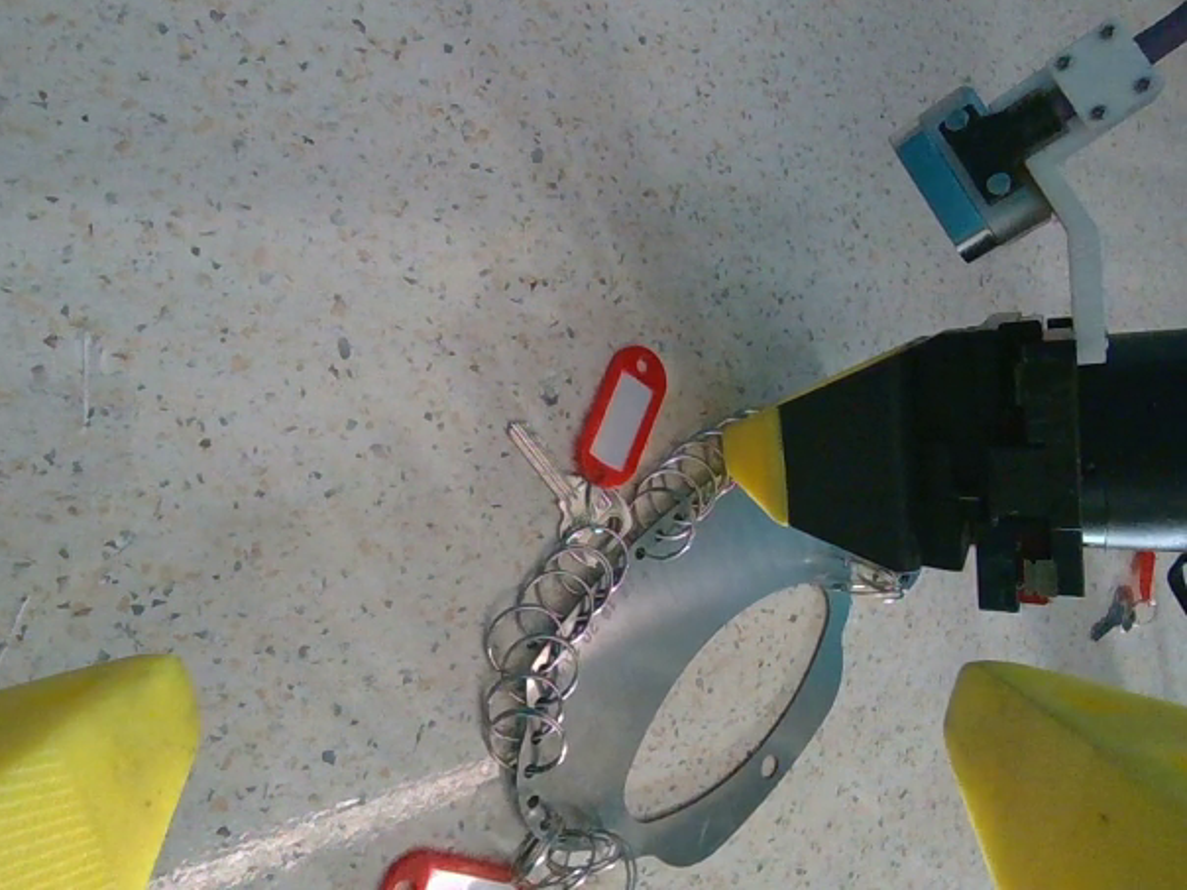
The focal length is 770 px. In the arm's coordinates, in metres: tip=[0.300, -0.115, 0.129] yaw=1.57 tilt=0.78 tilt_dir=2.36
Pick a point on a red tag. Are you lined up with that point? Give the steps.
Red tag: at (618, 429)
Spot straight below the gripper: (301, 574)
Gap right in the image ≈ 0.098 m
Gap up in the image ≈ 0.039 m
Image right, in the arm's axes = (cos(yaw), sin(yaw)) = (cos(1.57), sin(1.57)) = (0.001, 1.000)
Image up, in the arm's axes = (-sin(yaw), cos(yaw)) = (-1.000, 0.001)
Move = gap right × image right + gap up × image up = 0.098 × (0.001, 1.000) + 0.039 × (-1.000, 0.001) = (-0.039, 0.098) m
Target = tip + move = (0.300, -0.115) + (-0.039, 0.098) = (0.261, -0.017) m
Distance to move = √((-0.039)² + 0.098²) = 0.105 m
Lined up (within 0.02 m)? 0.105 ≥ 0.02, so no
